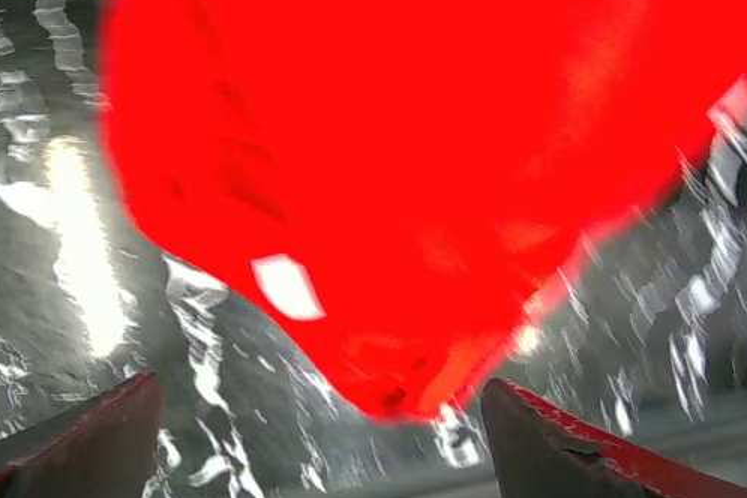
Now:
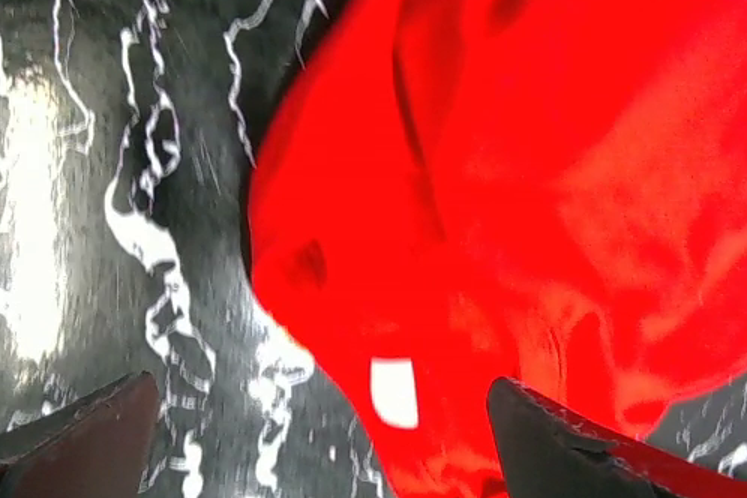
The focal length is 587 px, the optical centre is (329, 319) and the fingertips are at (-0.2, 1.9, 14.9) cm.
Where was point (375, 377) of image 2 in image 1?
[264, 278]
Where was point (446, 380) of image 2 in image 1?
[336, 269]
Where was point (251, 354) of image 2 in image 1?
[162, 286]
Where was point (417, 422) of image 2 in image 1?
[323, 312]
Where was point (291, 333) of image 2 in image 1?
[174, 252]
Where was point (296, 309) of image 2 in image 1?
[176, 232]
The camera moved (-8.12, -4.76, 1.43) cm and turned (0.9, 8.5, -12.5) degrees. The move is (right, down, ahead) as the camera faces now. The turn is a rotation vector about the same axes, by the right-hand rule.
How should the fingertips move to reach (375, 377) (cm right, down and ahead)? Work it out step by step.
Match in image 1: (264, 278)
Lens distortion: small
Without the rotation = (264, 278) rotated by (-0.9, -8.5, 12.5) degrees = (184, 263)
Disparity in x = 184 - 375 = -191 px
Pixels from centre = 184 - 329 = -145 px
Depth = (focal length * move right - pixels from centre * move ahead) / disparity = (587 * (-8.12) - (-145) * 1.43) / (-191) = (-4766.44 - (-207.35)) / (-191) = -4559.09 / (-191) = 23.9 cm
Right of the camera = (x - centre x) * depth / focal length = (375 - 329) * 23.9 / 587 = 1.9 cm
Down from the camera = (y - centre y) * depth / focal length = (377 - 319) * 23.9 / 587 = 2.4 cm
Offset = (right, down, depth) - fingertips = (1.9, 2.4, 23.9) - (-0.2, 1.9, 14.9) = (2.1, 0.5, 9.0) cm
Between the fingers? no
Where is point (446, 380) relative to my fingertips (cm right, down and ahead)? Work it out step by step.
Match in image 1: (336, 269)
Lens distortion: small
Without the rotation = (336, 269) rotated by (-0.9, -8.5, 12.5) degrees = (259, 271)
Disparity in x = 259 - 446 = -187 px
Pixels from centre = 259 - 329 = -70 px
Depth = (focal length * move right - pixels from centre * move ahead) / disparity = (587 * (-8.12) - (-70) * 1.43) / (-187) = (-4766.44 - (-100.1)) / (-187) = -4666.34 / (-187) = 25.0 cm
Right of the camera = (x - centre x) * depth / focal length = (446 - 329) * 25.0 / 587 = 5.0 cm
Down from the camera = (y - centre y) * depth / focal length = (380 - 319) * 25.0 / 587 = 2.6 cm
Offset = (right, down, depth) - fingertips = (5.0, 2.6, 25.0) - (-0.2, 1.9, 14.9) = (5.2, 0.7, 10.1) cm
Between the fingers? no
